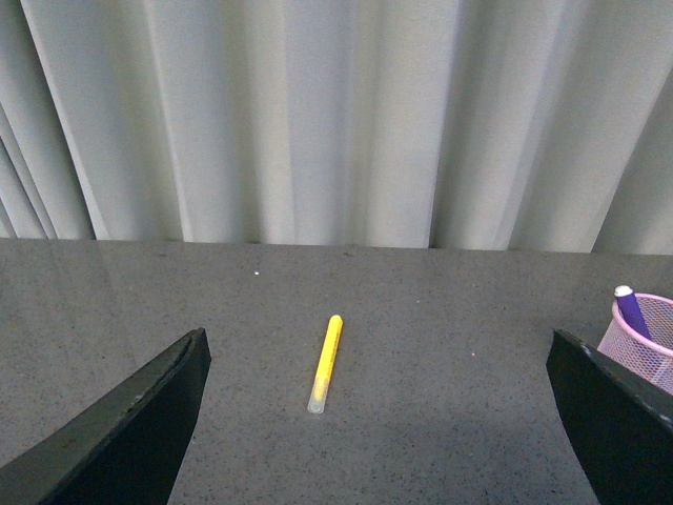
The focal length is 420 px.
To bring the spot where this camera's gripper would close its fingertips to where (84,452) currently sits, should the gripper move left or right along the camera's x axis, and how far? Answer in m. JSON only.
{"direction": "left", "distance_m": 0.046}

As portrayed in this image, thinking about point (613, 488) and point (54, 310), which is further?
point (54, 310)

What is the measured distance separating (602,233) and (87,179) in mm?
819

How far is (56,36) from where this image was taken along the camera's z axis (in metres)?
0.488

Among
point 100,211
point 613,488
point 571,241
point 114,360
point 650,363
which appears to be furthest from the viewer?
point 571,241

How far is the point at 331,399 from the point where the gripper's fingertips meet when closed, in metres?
0.333

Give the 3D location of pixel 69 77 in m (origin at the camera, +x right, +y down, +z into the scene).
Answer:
(-0.330, -0.224, 0.514)

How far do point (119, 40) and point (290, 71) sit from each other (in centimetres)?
22.2

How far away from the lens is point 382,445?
14.67 inches

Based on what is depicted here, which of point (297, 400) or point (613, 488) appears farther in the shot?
point (297, 400)

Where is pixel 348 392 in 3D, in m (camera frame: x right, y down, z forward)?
(0.012, 0.135, 0.421)

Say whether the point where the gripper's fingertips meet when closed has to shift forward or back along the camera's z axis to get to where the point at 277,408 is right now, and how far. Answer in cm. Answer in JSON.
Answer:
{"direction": "forward", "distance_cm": 30.1}

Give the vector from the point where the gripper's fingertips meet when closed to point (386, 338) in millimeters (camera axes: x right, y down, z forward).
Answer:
(50, 72, 389)

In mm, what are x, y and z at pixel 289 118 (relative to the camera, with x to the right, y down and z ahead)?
(-62, -185, 552)

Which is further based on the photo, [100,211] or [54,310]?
[100,211]

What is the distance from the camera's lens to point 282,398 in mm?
412

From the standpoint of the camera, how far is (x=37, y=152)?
0.569 m

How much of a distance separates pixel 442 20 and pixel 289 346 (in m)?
0.417

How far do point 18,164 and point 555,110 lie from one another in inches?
29.84

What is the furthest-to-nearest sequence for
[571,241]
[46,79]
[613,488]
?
1. [571,241]
2. [46,79]
3. [613,488]

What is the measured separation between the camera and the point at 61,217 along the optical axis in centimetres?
63.0

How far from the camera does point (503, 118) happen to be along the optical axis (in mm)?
563

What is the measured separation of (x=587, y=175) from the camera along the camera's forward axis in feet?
2.021

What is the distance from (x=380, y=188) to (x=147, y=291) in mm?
352

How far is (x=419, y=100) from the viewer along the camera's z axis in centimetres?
53.8

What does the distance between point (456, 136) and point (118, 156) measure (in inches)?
19.10

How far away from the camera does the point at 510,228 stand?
669 millimetres
